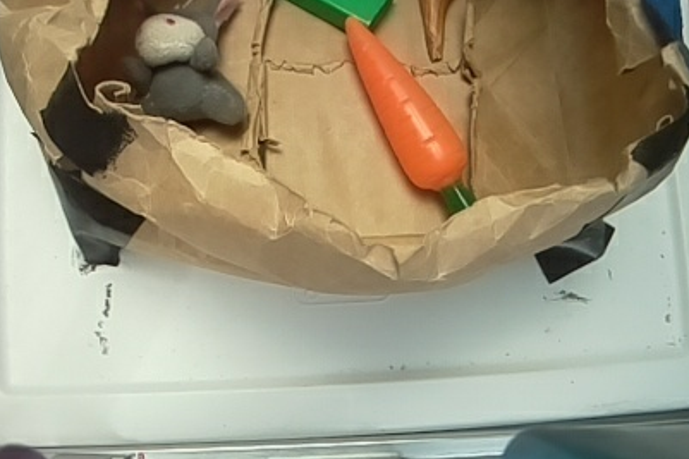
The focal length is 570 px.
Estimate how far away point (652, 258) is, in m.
0.282
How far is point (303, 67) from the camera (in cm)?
29.2
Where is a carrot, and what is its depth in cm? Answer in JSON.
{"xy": [406, 114], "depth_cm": 26.6}
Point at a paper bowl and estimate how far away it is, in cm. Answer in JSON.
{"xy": [253, 231], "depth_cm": 16.9}
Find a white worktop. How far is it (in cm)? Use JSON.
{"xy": [341, 353], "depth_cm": 28.3}
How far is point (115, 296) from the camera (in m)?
0.291
